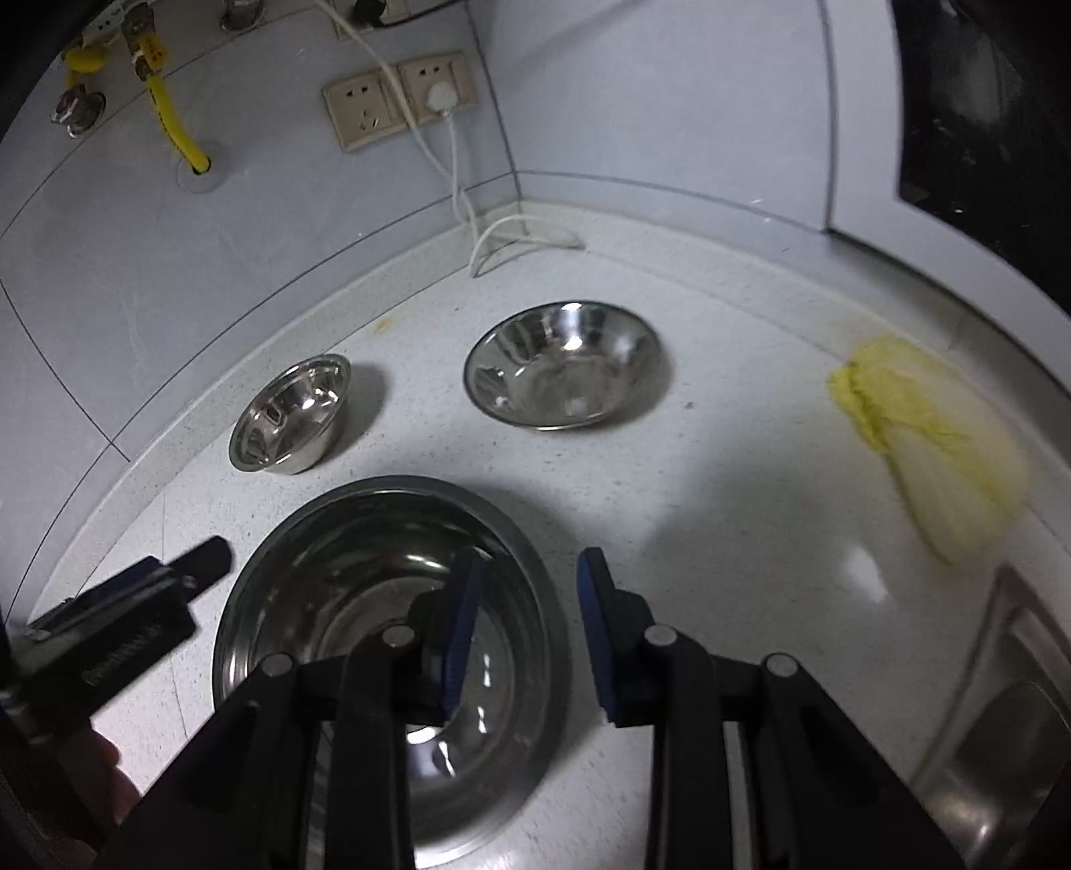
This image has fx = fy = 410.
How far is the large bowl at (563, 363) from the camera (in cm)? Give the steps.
Physical size ~ 14.0 cm
Opposite edges: (464, 377), (660, 353)
Size in pixels = sqrt((660 - 464)**2 + (377 - 353)**2) = 197 px
Depth = focal length * physical size / size in pixels = 410 * 14.0 / 197 = 29.1 cm
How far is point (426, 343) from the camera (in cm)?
37.5
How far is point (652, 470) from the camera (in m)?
0.24
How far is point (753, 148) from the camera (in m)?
0.20
